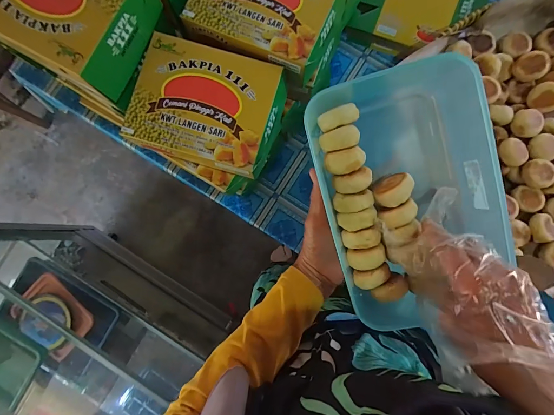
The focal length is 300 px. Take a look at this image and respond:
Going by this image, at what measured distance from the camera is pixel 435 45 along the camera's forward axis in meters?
0.44

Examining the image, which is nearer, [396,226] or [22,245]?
[396,226]

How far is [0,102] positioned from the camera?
1050 mm

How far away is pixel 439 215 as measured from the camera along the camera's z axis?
309 mm

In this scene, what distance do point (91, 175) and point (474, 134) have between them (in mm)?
1324

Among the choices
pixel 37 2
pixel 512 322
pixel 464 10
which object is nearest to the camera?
pixel 512 322

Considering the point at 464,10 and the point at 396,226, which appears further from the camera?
the point at 464,10

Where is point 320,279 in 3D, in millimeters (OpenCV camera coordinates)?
(50, 84, 351)

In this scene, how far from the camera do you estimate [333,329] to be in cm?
37.5

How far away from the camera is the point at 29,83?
1.876 feet

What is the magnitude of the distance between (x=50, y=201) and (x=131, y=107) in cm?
120.3

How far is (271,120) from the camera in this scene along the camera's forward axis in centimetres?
35.0

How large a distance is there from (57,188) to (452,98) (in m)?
1.41

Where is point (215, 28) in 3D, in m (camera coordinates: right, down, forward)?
(-0.069, -0.201, 0.340)

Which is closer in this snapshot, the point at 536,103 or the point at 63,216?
the point at 536,103

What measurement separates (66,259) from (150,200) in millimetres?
385

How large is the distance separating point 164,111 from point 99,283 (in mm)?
913

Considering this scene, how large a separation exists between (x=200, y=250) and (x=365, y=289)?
104.7cm

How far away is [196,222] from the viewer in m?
1.29

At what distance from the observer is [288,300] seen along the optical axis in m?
0.34

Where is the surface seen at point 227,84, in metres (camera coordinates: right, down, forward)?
(-0.055, -0.138, 0.337)

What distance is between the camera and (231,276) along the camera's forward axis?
1310 millimetres

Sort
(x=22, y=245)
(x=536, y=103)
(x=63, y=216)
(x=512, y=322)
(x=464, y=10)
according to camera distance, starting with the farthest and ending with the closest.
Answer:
(x=63, y=216), (x=22, y=245), (x=464, y=10), (x=536, y=103), (x=512, y=322)
